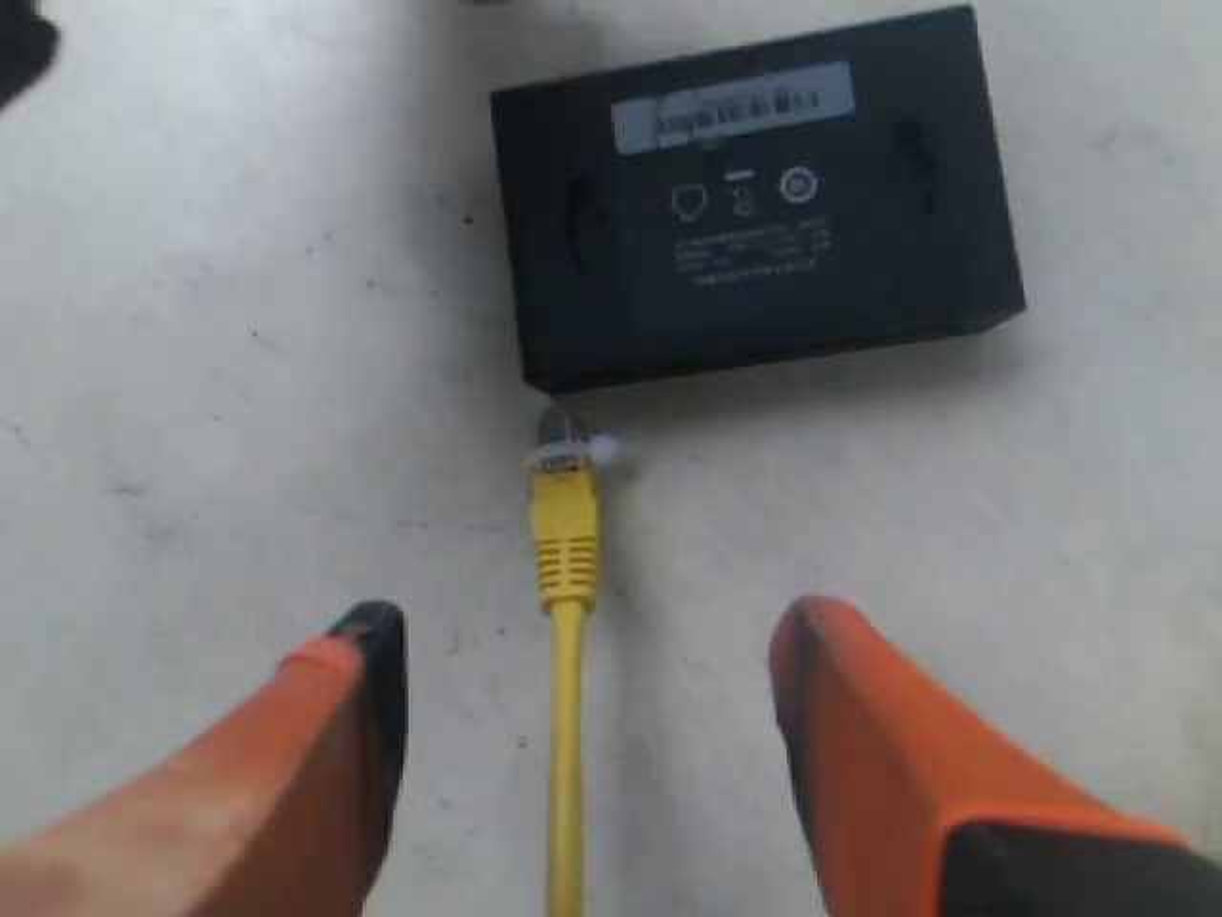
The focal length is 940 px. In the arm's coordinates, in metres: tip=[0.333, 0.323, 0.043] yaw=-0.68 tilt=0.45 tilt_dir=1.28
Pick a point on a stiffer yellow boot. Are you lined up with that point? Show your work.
Stiffer yellow boot: pixel (566, 545)
Going straight down, the gripper lands at: (652, 608)
Offset right in the picture ~ -0.013 m
Offset up in the picture ~ 0.013 m
Picture right, in the arm's axes = (cos(yaw), sin(yaw)) = (cos(-0.68), sin(-0.68)) = (0.778, -0.629)
Picture up, in the arm's axes = (-sin(yaw), cos(yaw)) = (0.629, 0.778)
Move = offset right * picture right + offset up * picture up = -0.013 * (0.778, -0.629) + 0.013 * (0.629, 0.778) = (-0.002, 0.018) m
Target = tip + move = (0.333, 0.323) + (-0.002, 0.018) = (0.331, 0.341) m
Distance to move = sqrt((-0.002)**2 + 0.018**2) = 0.018 m
Lined up (within 0.02 m)? 0.018 < 0.02, so yes
